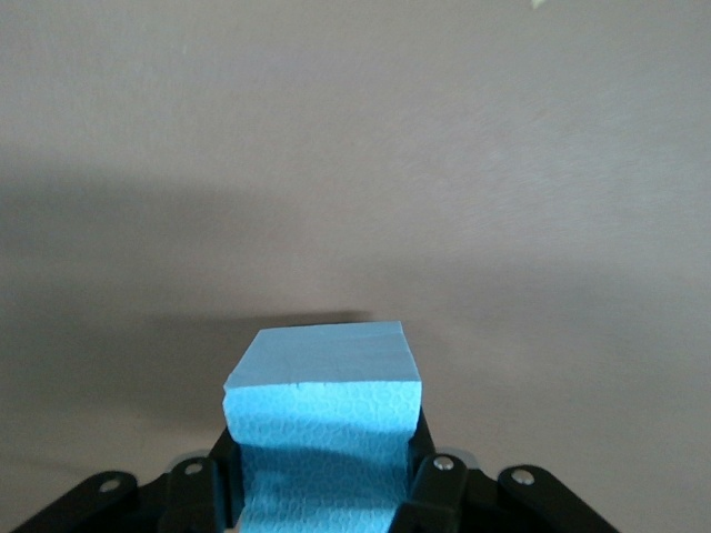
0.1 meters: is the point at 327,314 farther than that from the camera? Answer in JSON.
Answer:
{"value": true}
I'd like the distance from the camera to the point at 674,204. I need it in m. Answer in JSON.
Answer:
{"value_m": 0.208}
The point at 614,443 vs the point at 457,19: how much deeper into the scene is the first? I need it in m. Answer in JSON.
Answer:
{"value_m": 0.045}
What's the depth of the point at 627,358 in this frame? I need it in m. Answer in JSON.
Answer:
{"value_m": 0.223}
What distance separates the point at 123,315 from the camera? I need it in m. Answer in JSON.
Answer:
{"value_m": 0.203}
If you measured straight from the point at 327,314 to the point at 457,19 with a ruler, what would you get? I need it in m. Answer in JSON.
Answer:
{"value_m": 0.146}
